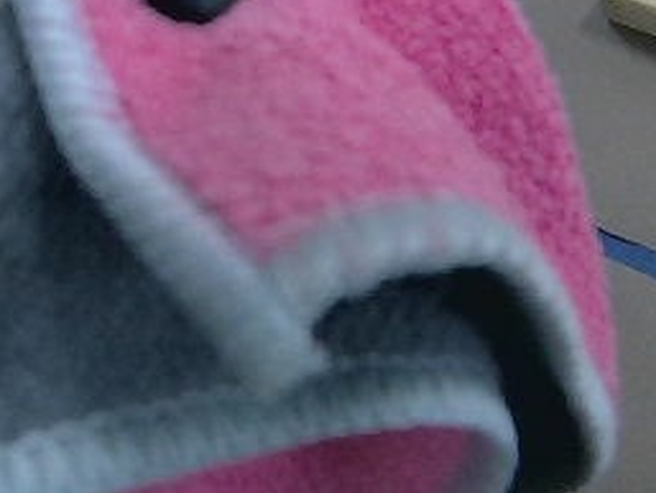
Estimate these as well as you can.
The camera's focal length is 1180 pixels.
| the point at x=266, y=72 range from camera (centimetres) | 12 |
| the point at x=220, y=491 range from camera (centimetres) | 14 |
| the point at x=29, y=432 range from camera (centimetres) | 10 |
